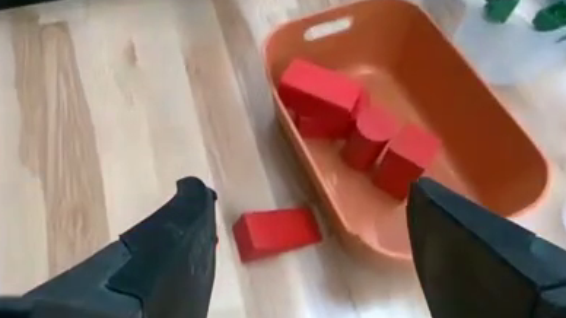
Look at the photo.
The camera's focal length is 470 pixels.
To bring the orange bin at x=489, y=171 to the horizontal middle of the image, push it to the left.
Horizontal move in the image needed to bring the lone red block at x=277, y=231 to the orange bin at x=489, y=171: right.
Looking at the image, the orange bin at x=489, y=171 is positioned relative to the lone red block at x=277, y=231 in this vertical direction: up.
